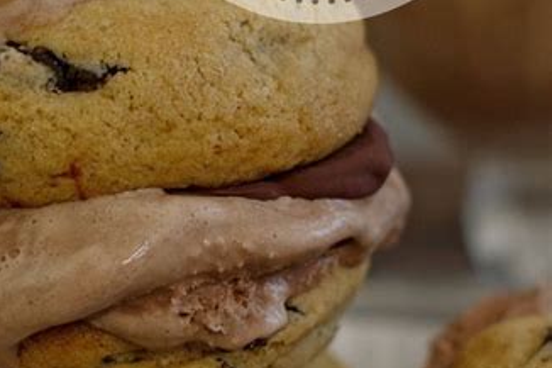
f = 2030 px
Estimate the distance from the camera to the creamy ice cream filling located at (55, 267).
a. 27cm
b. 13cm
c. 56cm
a
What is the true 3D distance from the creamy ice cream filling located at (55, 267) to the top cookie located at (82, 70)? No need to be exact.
3cm
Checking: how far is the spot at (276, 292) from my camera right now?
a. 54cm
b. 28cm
b
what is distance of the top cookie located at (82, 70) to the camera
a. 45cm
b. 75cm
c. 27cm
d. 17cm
c
